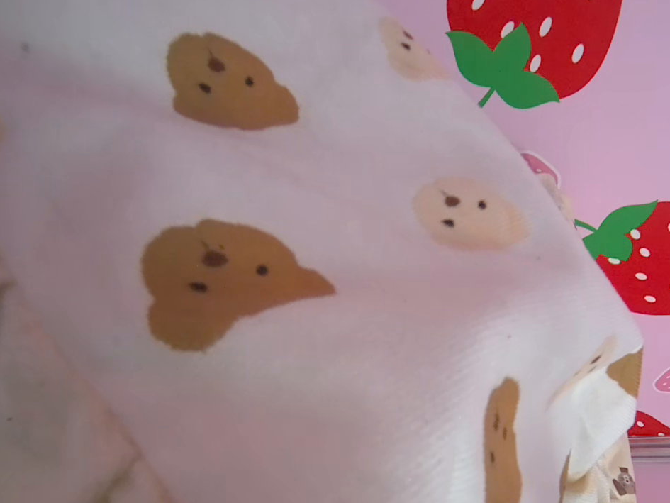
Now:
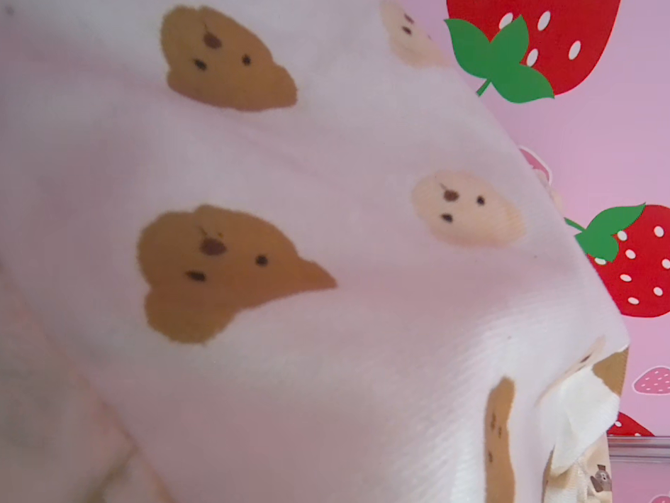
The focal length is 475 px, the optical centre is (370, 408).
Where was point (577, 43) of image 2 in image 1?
[580, 47]
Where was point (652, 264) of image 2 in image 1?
[668, 261]
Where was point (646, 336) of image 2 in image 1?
[664, 334]
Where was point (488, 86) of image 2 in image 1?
[492, 94]
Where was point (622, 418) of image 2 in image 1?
[643, 418]
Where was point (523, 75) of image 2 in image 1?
[527, 81]
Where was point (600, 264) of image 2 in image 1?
[613, 264]
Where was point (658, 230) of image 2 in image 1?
out of view
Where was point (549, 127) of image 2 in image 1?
[557, 131]
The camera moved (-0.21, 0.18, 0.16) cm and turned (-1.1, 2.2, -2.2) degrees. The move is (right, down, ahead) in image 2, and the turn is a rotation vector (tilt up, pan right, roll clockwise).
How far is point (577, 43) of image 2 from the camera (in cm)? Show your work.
In image 1: (580, 47)
Lens distortion: small, but non-square pixels can throw off triangulation
Depth by eye ≈ 47.5 cm
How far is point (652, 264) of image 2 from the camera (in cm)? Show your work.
In image 1: (668, 261)
Lens distortion: small, but non-square pixels can throw off triangulation
Depth by eye ≈ 62.5 cm
